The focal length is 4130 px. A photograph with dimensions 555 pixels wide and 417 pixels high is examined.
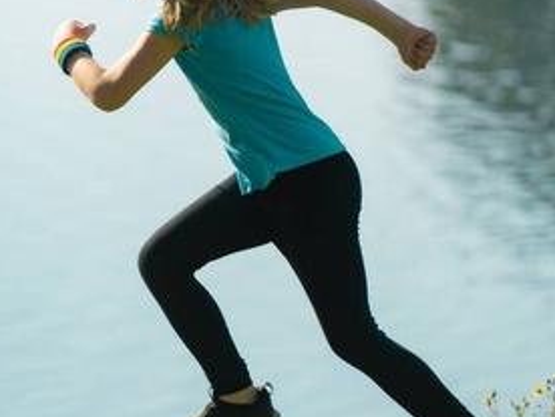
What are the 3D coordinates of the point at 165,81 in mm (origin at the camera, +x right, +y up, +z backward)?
(-1673, 1899, -61816)

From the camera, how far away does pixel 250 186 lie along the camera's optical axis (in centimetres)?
1242

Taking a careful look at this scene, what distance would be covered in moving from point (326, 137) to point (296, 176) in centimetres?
18

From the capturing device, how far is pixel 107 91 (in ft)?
39.8

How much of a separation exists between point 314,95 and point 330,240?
4507cm

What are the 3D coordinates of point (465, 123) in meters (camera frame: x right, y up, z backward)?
(2.50, 1.12, -54.93)

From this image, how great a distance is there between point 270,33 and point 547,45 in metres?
49.1

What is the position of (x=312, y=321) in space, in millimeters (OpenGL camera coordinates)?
(372, -1190, -43599)

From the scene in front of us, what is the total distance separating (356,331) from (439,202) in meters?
37.3

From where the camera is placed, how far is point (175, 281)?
41.6 feet

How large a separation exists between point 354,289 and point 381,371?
1.02ft

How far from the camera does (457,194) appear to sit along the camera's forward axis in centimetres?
4984

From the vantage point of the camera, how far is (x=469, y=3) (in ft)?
218

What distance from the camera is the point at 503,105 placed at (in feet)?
183

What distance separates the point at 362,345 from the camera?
12373 millimetres

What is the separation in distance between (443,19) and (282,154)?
5206cm

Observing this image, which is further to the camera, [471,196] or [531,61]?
[531,61]

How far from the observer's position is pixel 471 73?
59394 mm

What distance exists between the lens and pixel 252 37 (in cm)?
1226

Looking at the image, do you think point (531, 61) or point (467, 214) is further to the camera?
point (531, 61)
